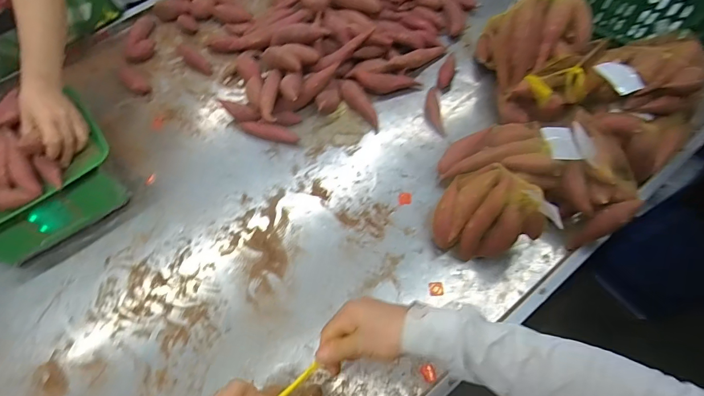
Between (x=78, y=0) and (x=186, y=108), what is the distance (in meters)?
0.32

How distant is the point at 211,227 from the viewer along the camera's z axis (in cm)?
68.0

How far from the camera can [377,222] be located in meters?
0.68

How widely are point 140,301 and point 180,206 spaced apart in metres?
0.18

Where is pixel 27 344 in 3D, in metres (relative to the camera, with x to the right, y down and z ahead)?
(-0.501, 0.226, 0.591)

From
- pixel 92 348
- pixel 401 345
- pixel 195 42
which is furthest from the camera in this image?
pixel 195 42

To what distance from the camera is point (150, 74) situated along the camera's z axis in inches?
32.57

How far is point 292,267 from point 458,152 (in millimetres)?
351

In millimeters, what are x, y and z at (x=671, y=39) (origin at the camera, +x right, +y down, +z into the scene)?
(610, -303, 733)

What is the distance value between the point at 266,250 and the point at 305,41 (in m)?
0.43

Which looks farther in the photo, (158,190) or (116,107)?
(116,107)

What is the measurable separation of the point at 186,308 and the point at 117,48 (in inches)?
25.65

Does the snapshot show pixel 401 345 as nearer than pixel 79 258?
Yes

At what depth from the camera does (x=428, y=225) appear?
67.4 cm

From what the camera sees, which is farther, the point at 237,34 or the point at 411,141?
the point at 237,34

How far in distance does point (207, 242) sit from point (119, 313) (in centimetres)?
17.1

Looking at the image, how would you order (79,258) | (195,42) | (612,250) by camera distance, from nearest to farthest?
(79,258)
(195,42)
(612,250)

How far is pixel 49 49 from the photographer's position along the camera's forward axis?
61.1 centimetres

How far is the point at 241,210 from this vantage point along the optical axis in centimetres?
69.6

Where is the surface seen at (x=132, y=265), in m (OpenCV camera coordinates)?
(-0.372, 0.114, 0.650)

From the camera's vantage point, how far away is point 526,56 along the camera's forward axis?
69.3 centimetres

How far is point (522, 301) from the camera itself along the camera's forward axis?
59.8 cm

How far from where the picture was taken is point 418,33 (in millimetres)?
837
